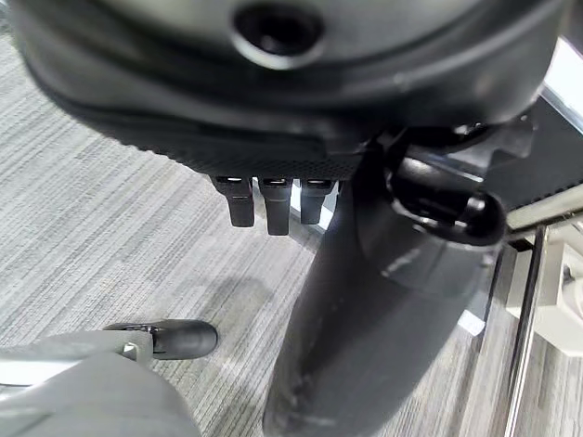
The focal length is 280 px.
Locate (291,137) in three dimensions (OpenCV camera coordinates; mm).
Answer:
(0, -18, 62)

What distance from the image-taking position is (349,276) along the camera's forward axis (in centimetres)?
6.7

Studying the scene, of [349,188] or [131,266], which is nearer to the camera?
[349,188]

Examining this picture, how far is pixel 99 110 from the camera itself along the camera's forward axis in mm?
57

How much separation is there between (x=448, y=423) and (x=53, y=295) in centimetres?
91.8

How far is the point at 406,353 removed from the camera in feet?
0.219

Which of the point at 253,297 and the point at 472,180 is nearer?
the point at 472,180

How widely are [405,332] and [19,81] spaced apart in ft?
2.983

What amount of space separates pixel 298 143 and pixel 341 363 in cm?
5.9

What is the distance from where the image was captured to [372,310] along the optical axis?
2.56 inches

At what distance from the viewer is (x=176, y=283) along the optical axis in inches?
23.61

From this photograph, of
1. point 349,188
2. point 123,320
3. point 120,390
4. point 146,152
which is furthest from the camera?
point 146,152

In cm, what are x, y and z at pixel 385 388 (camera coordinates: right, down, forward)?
(2.5, 4.6, 7.3)

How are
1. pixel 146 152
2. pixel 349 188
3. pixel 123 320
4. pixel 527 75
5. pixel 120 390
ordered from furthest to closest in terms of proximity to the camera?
pixel 146 152
pixel 123 320
pixel 120 390
pixel 349 188
pixel 527 75

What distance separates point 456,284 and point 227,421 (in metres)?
0.649

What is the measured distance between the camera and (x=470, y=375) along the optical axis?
716 millimetres

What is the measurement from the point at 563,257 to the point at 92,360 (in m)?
1.032

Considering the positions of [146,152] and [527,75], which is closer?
[527,75]

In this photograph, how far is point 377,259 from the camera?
6.1 cm

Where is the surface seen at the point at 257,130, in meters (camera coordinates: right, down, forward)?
(-0.007, -0.018, 0.060)

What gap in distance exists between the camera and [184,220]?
2.111ft

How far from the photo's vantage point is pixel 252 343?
0.604 meters

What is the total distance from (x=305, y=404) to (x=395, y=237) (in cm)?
6.4
